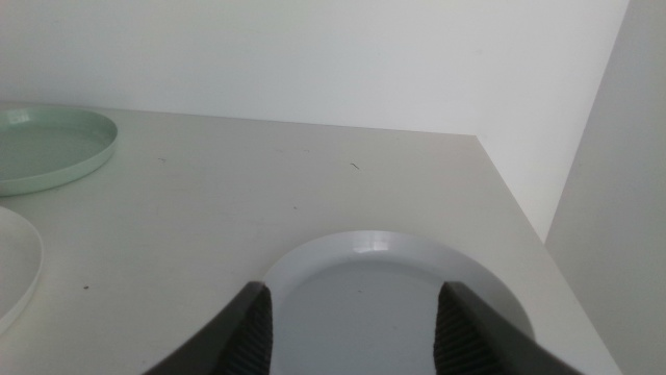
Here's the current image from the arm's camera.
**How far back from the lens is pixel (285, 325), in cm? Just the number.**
31.7

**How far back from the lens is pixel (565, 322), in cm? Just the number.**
34.6

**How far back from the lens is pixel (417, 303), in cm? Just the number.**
34.8

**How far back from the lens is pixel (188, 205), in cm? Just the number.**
45.3

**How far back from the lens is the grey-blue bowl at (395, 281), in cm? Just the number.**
36.7

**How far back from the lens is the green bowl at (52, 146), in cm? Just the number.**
53.9

